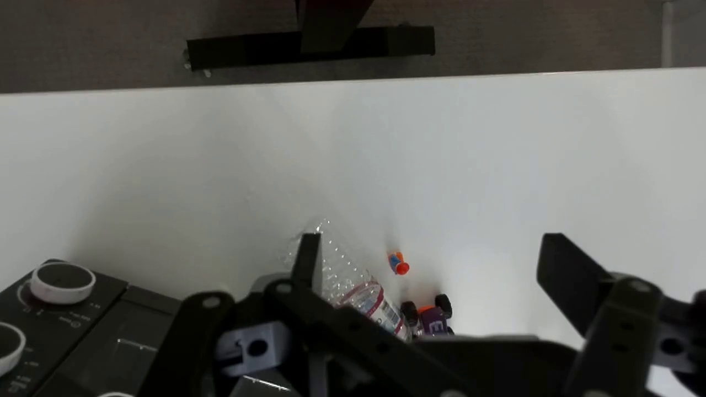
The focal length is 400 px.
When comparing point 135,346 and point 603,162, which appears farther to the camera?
point 603,162

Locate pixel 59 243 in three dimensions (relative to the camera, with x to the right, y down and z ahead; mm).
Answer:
(-290, 42, 399)

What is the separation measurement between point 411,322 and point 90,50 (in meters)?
1.208

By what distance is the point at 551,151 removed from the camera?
455mm

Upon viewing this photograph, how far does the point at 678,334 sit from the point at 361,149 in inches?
13.24

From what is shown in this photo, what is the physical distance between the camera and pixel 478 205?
45.1cm

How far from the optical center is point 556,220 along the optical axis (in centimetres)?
46.7

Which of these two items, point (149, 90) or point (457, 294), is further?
point (457, 294)

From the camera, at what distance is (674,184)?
48.3cm

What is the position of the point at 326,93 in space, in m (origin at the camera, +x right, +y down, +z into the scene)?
(-0.028, -0.110, 0.414)

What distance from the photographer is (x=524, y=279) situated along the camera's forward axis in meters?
0.473

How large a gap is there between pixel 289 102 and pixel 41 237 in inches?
10.88

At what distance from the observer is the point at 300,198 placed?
1.388ft

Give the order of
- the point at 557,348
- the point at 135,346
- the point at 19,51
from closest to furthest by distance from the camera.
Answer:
the point at 557,348
the point at 135,346
the point at 19,51

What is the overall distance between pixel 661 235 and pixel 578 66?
3.431ft

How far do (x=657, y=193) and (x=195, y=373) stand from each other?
1.843 ft

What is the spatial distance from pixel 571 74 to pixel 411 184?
0.718 feet

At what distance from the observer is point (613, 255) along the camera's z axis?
0.484 meters

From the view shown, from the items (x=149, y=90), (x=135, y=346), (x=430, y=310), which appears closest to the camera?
(x=135, y=346)

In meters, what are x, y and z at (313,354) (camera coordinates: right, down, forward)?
(-0.010, 0.036, 0.096)

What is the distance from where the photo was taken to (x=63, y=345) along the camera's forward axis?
0.296m

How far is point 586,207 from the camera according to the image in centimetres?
47.1

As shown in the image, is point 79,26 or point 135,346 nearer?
point 135,346
